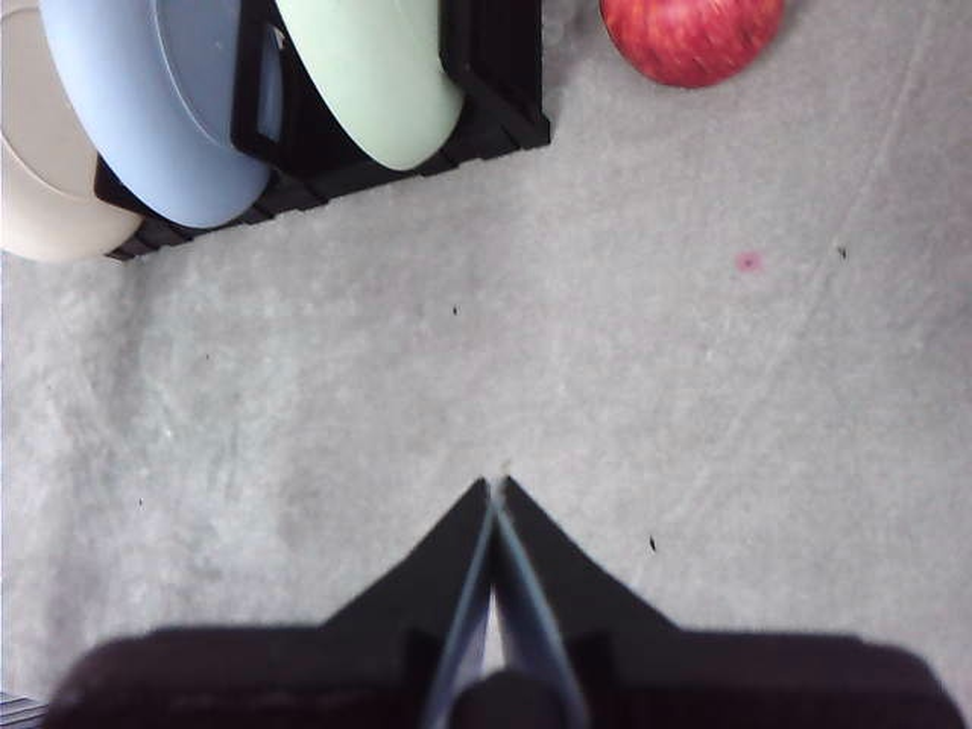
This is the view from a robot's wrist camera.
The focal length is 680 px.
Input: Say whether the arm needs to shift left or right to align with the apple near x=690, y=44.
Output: right
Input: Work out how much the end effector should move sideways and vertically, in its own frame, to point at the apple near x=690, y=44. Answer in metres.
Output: Move the gripper 0.080 metres right and 0.092 metres up.
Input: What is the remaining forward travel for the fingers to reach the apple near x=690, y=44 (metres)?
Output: Estimated 0.197 metres.
